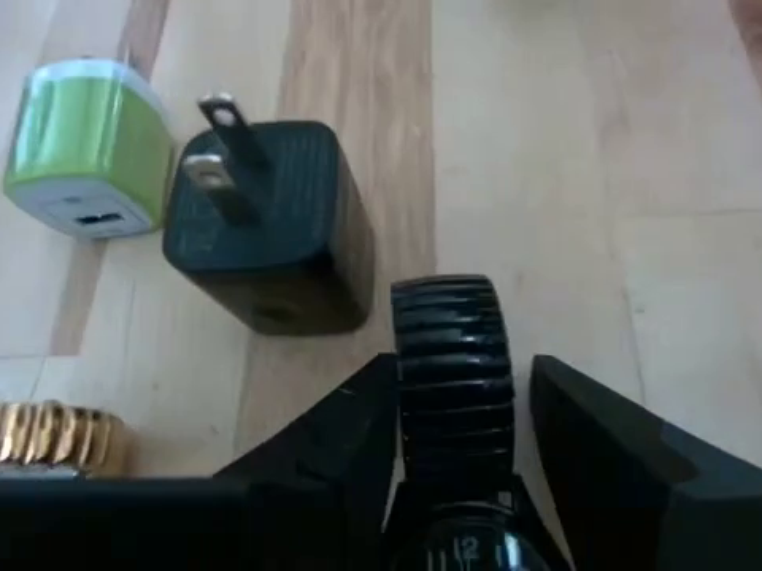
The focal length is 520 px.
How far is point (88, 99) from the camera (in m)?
0.123
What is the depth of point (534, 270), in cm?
12.4
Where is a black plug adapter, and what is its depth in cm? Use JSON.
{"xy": [270, 224], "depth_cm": 9.1}
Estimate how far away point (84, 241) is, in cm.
14.2
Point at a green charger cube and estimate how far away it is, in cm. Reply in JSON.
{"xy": [88, 146], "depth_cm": 11.9}
